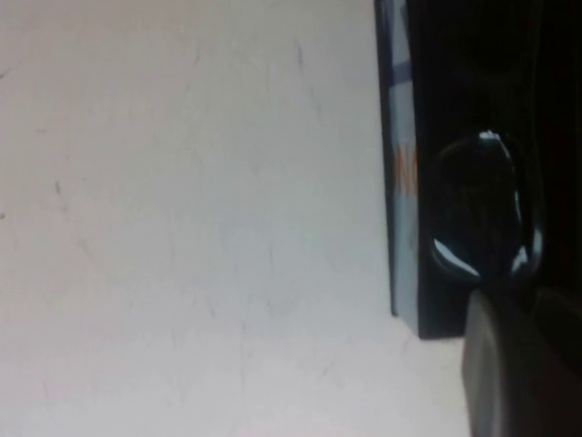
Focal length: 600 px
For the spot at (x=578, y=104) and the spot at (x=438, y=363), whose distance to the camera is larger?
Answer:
spot at (x=438, y=363)
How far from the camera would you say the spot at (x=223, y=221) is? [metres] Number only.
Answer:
0.249
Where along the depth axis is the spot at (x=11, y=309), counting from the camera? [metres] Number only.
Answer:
0.247
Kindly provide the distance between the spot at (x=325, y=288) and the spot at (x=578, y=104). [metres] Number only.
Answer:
0.120
